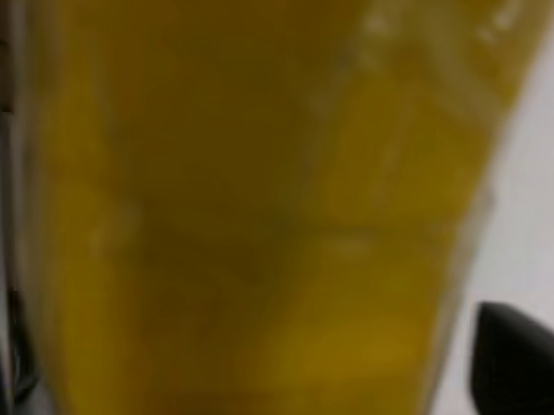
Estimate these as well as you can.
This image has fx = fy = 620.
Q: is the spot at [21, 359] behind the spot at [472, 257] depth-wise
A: yes
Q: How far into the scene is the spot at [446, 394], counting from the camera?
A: roughly 0.305 m
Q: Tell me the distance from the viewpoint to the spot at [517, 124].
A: roughly 0.321 m
